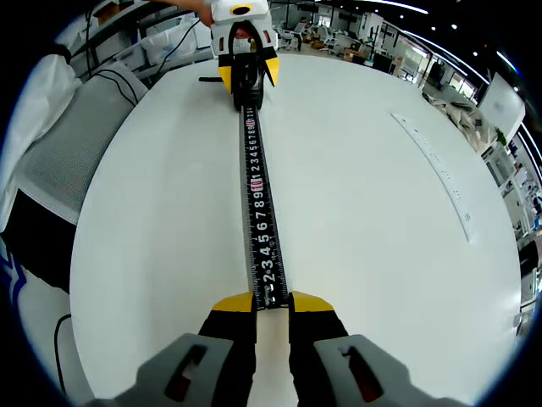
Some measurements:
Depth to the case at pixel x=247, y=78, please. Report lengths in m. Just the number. 0.192
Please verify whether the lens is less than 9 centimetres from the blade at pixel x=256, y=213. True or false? false
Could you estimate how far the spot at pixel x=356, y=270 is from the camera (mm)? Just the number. 137
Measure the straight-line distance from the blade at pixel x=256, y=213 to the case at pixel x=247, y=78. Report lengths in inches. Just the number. 7.3
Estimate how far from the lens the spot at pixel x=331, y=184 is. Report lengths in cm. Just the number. 17.8
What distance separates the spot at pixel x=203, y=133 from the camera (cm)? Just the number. 21.2
